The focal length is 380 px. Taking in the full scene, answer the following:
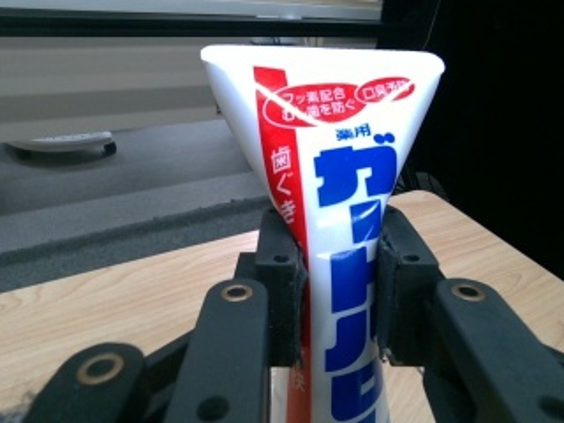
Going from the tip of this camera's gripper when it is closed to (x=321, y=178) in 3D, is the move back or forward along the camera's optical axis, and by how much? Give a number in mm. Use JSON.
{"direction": "back", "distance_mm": 30}

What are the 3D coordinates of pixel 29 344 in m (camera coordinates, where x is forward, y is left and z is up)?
(0.288, 0.191, -0.100)

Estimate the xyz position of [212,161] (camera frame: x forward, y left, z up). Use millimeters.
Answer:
(1725, 313, 226)

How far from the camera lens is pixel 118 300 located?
331 millimetres

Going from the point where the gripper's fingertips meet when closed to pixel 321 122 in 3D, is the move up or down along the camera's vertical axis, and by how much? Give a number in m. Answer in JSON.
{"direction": "up", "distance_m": 0.026}

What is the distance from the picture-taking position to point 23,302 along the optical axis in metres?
0.319

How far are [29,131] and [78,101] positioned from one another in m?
0.164

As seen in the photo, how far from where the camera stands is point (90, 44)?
3.475 feet

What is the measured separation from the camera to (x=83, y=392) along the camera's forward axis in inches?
2.07

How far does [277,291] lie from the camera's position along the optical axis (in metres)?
0.076

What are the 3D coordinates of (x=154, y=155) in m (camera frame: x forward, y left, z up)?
(1.712, 0.571, 0.248)

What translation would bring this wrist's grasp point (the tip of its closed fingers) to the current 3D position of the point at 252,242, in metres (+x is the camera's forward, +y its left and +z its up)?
(0.300, 0.043, -0.027)

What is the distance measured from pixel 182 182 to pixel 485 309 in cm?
156.5

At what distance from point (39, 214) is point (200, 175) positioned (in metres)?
0.596

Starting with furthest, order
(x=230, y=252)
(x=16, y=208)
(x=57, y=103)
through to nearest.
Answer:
(x=16, y=208)
(x=57, y=103)
(x=230, y=252)

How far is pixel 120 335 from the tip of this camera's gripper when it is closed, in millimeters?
252

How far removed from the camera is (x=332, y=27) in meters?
1.146

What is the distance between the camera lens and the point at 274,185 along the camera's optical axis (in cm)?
8.5

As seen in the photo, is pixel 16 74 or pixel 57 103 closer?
pixel 16 74

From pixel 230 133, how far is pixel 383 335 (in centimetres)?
198.1

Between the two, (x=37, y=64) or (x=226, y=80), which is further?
(x=37, y=64)

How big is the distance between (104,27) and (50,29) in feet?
0.332

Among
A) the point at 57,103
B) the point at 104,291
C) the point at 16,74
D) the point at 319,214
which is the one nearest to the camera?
the point at 319,214

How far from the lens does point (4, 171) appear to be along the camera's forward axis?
149.5cm

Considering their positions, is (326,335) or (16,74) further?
(16,74)

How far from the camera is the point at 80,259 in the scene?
1.150 meters

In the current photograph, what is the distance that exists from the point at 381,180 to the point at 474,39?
1.280m
